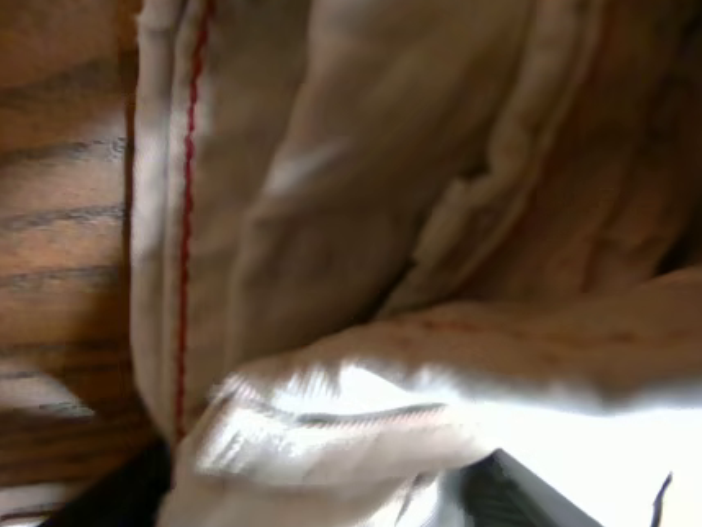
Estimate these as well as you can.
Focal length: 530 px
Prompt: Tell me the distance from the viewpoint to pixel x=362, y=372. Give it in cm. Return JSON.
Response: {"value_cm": 7.0}

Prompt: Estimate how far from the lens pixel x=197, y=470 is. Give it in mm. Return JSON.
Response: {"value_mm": 72}

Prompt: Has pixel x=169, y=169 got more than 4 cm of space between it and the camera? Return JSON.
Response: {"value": true}

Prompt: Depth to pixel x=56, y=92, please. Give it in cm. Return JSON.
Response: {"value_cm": 6.7}

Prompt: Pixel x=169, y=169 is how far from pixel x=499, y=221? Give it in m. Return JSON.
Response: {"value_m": 0.047}

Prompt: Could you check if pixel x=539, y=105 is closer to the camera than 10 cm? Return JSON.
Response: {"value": true}

